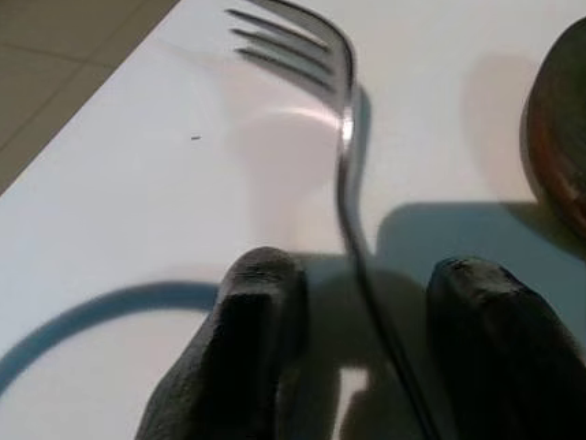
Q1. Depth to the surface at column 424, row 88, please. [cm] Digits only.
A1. 14.3

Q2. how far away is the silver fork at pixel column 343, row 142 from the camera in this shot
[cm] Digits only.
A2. 13.4

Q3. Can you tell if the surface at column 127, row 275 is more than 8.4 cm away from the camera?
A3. Yep

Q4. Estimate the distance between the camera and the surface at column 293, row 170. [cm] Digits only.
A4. 13.0

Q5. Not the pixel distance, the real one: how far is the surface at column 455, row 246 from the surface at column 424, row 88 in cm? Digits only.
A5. 5.0

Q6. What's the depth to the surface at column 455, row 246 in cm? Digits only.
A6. 11.2

